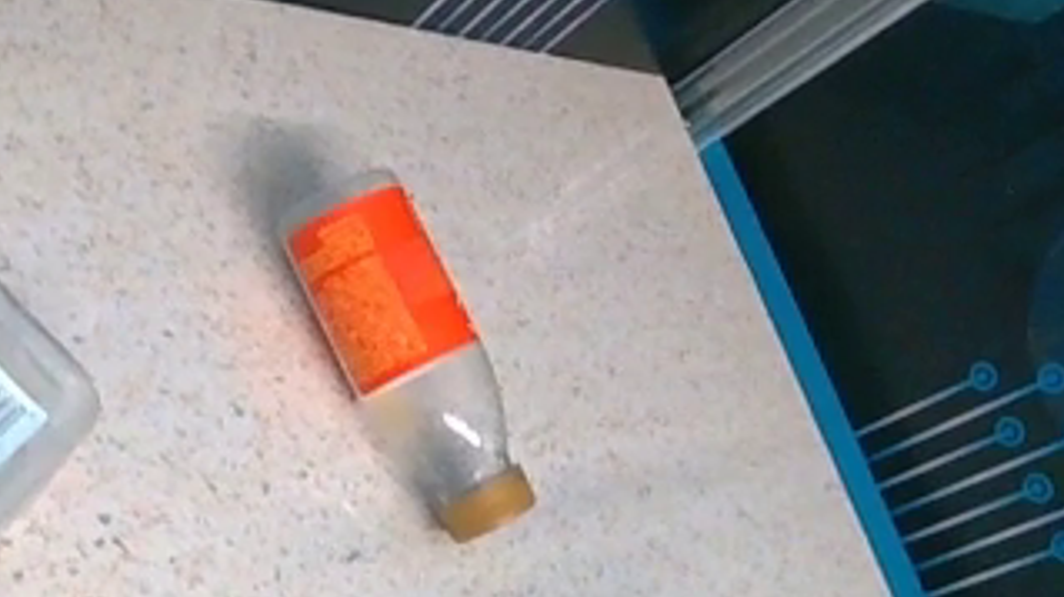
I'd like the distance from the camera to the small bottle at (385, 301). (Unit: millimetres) 536 millimeters
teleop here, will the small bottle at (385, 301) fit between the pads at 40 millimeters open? nope
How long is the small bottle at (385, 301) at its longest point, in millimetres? 156 millimeters
